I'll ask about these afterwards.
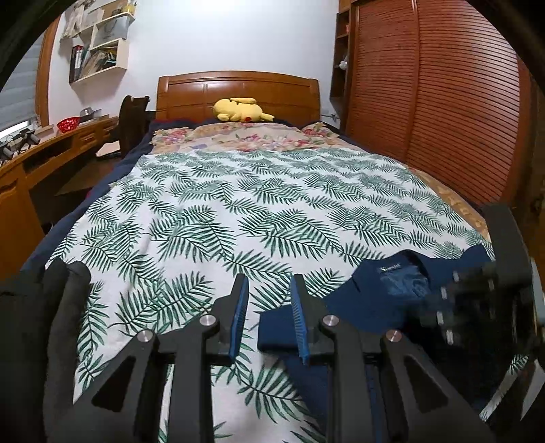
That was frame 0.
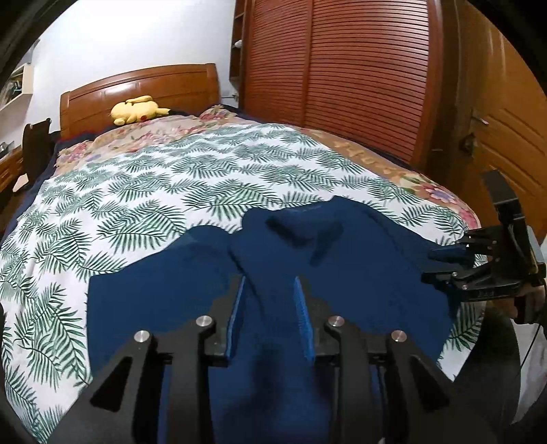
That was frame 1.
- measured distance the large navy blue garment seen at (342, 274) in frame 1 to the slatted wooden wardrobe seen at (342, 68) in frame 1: 98.2 cm
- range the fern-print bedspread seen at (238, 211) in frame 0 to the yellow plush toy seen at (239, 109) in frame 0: 126.9 cm
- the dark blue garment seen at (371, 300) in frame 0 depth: 25.6 cm
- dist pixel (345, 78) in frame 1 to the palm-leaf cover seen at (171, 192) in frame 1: 90.9 cm
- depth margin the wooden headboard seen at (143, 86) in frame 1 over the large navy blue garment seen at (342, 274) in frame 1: 91.4 cm
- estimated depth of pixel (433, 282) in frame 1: 20.7 cm
